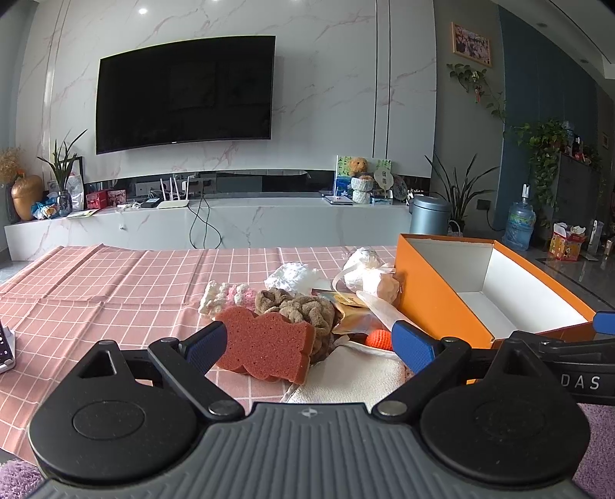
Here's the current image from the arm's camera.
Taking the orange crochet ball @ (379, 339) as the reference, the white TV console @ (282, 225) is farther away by 1.35m.
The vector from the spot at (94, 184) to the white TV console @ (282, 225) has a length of 1.45m.
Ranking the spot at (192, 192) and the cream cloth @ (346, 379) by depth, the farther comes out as the spot at (192, 192).
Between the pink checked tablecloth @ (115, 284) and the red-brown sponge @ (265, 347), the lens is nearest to the red-brown sponge.
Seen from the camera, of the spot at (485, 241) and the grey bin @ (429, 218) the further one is the grey bin @ (429, 218).
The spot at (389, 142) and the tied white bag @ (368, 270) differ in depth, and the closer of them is the tied white bag @ (368, 270).
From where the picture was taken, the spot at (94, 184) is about 1.61m away.
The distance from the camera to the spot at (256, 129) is 1.58m.
